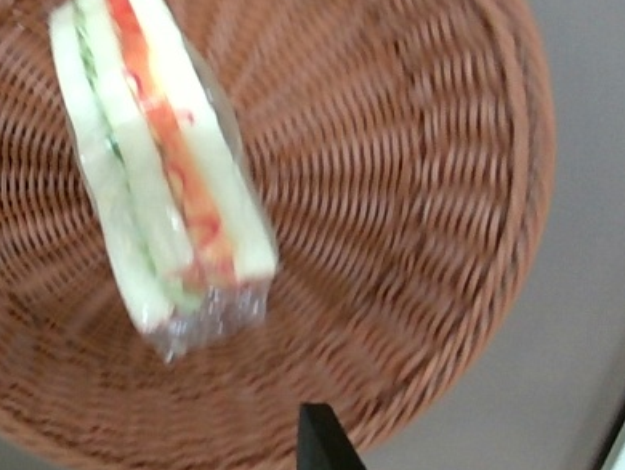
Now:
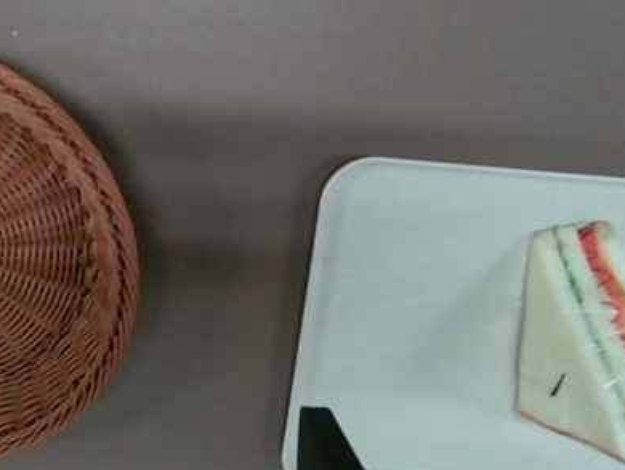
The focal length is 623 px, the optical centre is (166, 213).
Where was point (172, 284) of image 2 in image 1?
hidden
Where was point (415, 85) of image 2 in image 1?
out of view
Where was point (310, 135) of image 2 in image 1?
out of view
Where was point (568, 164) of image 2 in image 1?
out of view
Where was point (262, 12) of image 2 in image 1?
out of view
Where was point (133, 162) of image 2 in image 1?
hidden
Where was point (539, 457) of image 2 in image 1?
out of view
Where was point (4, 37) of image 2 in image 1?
out of view
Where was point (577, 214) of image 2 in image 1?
out of view
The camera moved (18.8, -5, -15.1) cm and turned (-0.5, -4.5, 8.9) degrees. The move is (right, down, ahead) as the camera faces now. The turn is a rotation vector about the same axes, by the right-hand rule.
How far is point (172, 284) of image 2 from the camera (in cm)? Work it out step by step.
Same point in image 1: hidden, so can't triangulate
Depth by eye ≈ 44.8 cm
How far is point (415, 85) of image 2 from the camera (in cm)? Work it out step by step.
Same point in image 1: out of view, so can't triangulate
Depth by eye ≈ 39.8 cm
